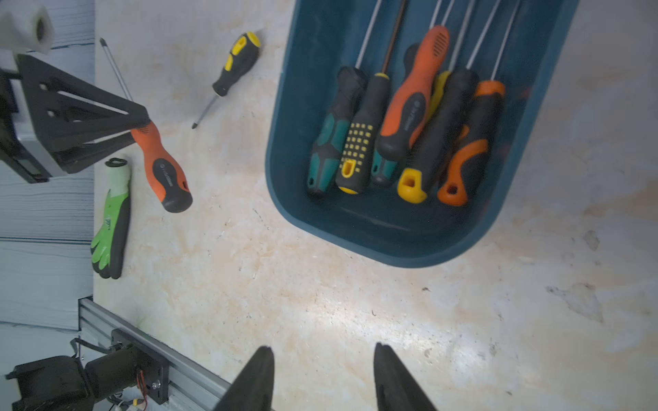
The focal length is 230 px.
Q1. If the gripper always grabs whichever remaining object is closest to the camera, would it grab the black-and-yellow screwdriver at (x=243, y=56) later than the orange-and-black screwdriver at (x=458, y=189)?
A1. yes

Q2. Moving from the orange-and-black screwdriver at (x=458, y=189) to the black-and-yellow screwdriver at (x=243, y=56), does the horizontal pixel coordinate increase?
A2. no

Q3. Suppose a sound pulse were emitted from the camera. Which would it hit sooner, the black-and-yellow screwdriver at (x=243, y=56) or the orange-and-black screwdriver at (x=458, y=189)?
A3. the orange-and-black screwdriver

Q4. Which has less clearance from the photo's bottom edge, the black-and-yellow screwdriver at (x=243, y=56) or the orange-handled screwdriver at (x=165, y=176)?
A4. the orange-handled screwdriver

